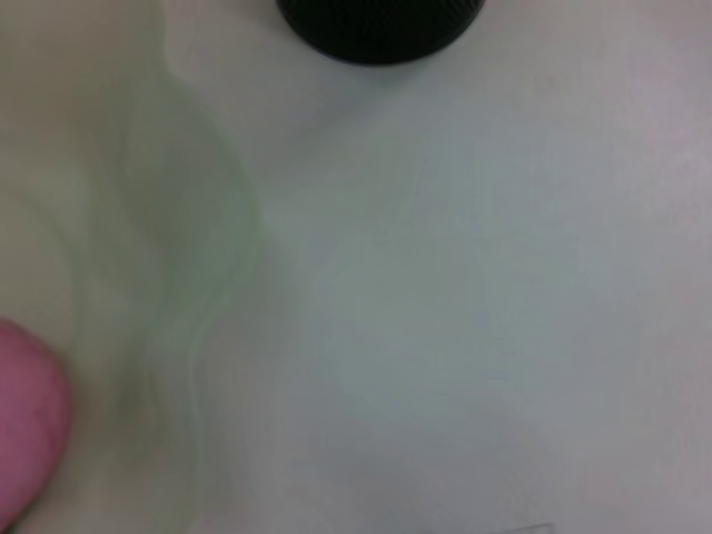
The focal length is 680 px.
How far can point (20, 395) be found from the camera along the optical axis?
6.59 inches

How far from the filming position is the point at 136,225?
224mm

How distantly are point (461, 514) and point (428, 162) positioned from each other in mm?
112

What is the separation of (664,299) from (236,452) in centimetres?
14.1

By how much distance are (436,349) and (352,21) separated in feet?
0.35

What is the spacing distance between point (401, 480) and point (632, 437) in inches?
2.74

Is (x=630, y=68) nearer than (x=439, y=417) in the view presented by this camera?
No

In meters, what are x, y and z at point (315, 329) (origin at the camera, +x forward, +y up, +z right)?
(0.214, -0.019, -0.011)

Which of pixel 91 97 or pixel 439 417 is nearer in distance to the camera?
pixel 439 417

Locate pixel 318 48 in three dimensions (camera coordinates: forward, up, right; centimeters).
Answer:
(23.9, 7.8, -1.1)

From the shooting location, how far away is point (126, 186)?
8.97 inches

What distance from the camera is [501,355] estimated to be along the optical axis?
210 millimetres

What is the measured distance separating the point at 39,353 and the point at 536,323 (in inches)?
5.71

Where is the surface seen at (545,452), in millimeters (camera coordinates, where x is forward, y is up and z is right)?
(202, -54, 58)

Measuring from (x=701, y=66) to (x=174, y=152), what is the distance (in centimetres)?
18.5

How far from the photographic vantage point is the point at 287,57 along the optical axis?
24.1cm

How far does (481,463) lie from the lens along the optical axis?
0.20 m

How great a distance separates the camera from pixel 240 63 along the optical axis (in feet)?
0.79

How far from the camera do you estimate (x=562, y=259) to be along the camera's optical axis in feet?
0.72

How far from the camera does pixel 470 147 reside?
23.1 cm
